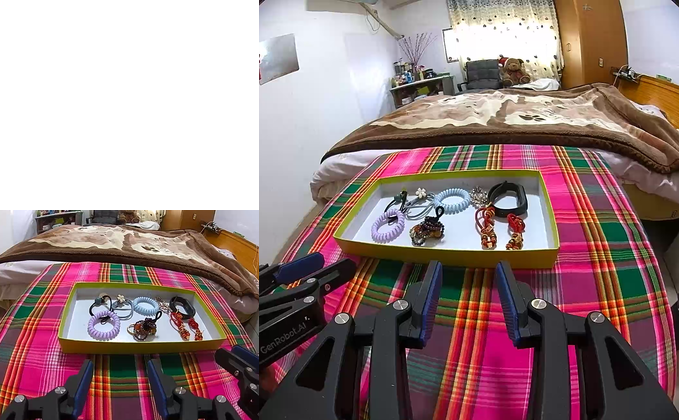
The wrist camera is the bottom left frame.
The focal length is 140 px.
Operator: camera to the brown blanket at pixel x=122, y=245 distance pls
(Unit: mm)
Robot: 844 mm.
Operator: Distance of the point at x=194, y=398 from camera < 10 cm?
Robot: Yes.
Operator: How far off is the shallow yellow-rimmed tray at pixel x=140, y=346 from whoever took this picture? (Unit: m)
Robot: 0.190 m.
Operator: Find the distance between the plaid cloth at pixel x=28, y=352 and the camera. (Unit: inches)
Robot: 6.9 in.
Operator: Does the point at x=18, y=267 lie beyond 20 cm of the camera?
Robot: Yes.
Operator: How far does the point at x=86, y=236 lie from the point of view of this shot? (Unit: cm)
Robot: 94.0 cm.
